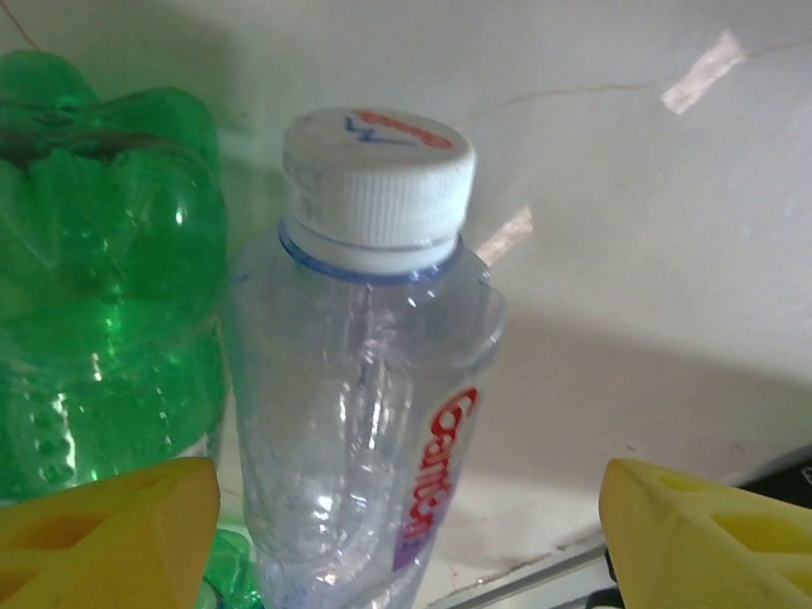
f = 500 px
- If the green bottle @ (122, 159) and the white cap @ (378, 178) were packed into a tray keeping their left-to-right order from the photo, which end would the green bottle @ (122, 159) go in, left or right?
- Left.
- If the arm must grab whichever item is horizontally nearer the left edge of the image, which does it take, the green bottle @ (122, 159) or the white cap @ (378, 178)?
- The green bottle.
